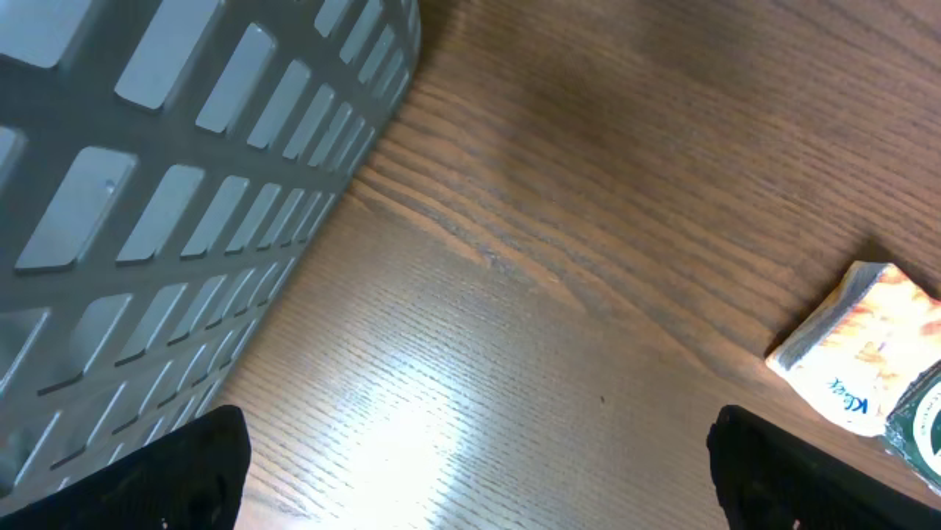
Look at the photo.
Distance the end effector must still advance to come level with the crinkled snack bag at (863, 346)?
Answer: ~120 mm.
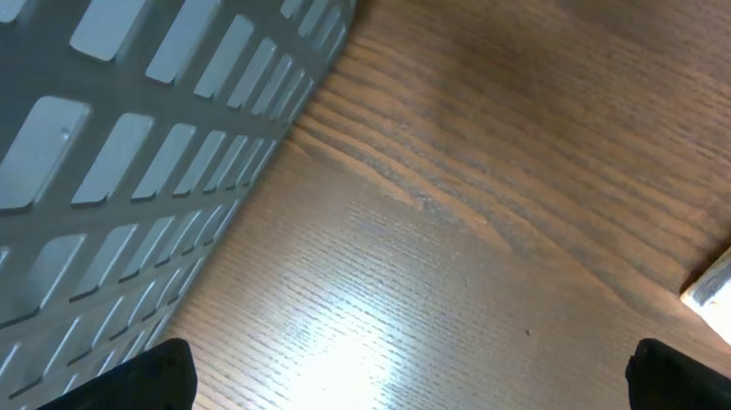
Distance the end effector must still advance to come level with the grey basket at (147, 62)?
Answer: ~49 mm.
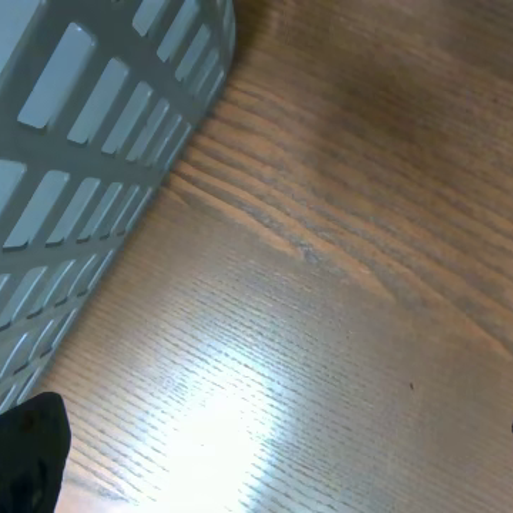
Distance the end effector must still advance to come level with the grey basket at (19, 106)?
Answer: ~49 mm.
